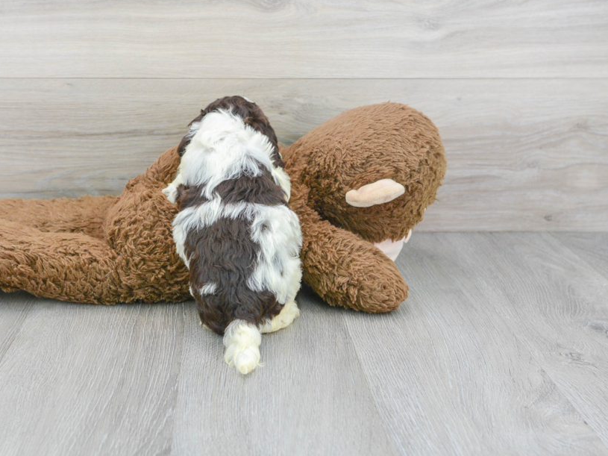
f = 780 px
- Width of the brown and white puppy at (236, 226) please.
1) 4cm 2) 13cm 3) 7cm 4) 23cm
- 2)
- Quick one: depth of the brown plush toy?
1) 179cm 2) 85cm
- 2)
